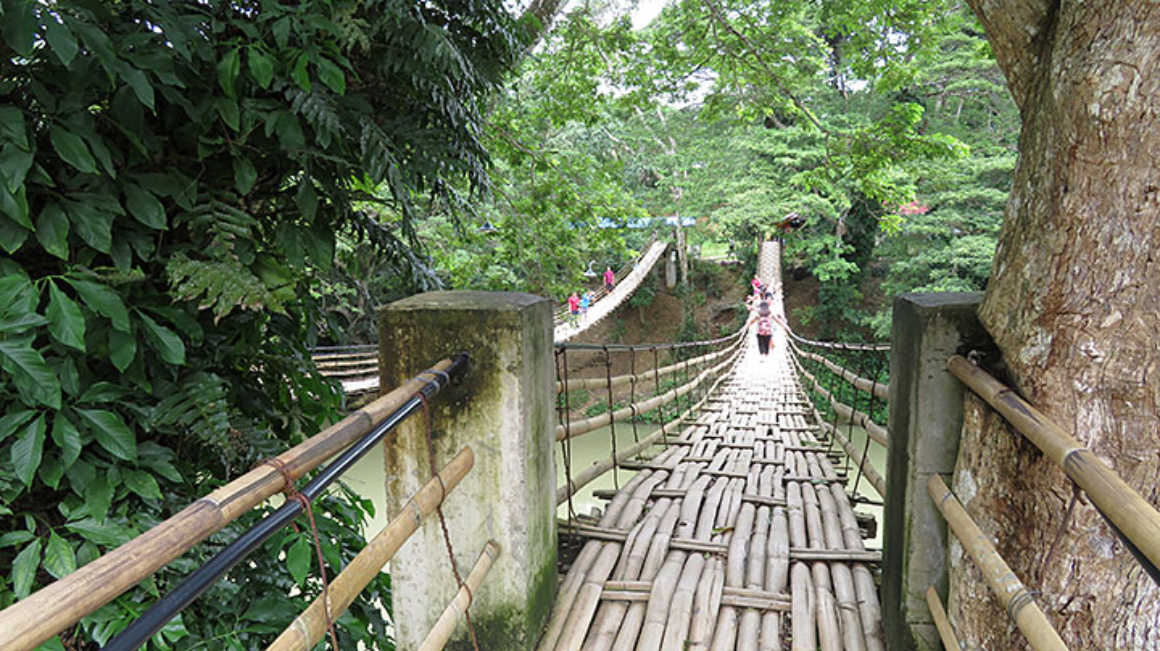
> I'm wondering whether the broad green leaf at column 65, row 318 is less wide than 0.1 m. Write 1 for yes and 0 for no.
1
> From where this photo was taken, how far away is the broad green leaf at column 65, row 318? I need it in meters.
1.57 m
